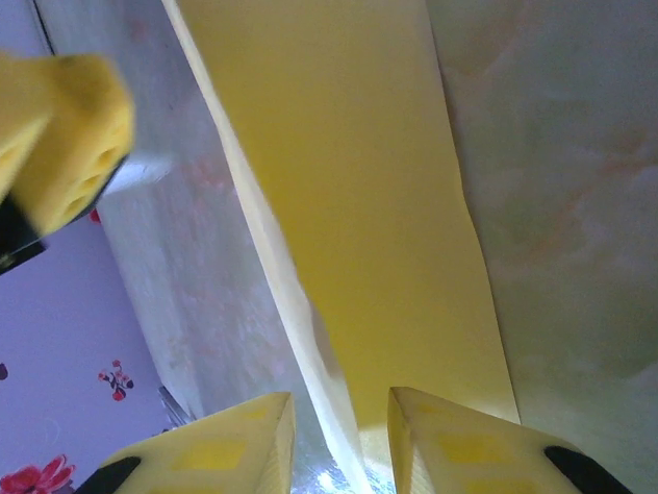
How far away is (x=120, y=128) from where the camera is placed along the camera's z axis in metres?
0.12

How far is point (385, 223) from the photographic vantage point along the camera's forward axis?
103 millimetres

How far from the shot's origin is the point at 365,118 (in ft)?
0.32

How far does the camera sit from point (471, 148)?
79 millimetres

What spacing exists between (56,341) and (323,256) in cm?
67.6

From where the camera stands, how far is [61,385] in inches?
25.10

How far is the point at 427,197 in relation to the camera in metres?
0.09

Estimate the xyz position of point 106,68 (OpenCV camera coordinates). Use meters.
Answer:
(-0.063, -0.050, 0.114)

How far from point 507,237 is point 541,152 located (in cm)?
1.8

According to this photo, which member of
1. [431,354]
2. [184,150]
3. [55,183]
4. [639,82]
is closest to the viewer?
[639,82]

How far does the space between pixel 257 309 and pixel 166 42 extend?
0.13 m

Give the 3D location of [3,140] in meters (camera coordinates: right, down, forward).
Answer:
(-0.065, -0.021, 0.081)

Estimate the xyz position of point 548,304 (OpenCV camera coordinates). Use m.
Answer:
(0.042, 0.011, 0.076)

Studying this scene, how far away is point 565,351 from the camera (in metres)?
0.08

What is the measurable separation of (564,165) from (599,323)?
2.8 cm

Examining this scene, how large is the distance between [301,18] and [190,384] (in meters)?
0.41

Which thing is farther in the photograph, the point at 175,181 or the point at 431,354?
the point at 175,181

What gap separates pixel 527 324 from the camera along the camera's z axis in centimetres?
8.1

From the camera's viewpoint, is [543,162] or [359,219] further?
[359,219]

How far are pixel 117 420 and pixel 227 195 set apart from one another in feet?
2.18

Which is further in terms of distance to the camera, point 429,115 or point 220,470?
point 429,115

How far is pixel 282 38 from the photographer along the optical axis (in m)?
0.11

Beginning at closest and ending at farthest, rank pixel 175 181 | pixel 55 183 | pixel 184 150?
1. pixel 55 183
2. pixel 184 150
3. pixel 175 181
